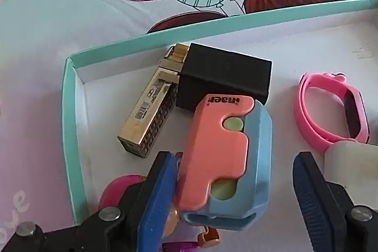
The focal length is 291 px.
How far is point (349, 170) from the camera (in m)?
0.151
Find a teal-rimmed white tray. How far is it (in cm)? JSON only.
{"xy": [70, 120], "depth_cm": 15.6}
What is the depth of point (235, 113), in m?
0.146
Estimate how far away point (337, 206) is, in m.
0.081
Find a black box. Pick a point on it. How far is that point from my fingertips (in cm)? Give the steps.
Where the fingertips would meet: at (232, 162), depth ≈ 13.1 cm
Black box: at (224, 72), depth ≈ 16.2 cm
Ahead = object depth - fingertip depth = 16.2 - 13.1 = 3.1 cm
Right of the fingertips ≈ -0.4 cm
Down from the fingertips ≈ -4.2 cm
Straight-line distance = √(ahead² + right² + down²) = √(3.1² + (-0.4)² + (-4.2)²) = 5.2 cm
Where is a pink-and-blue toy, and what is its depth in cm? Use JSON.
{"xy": [230, 162], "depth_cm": 12.4}
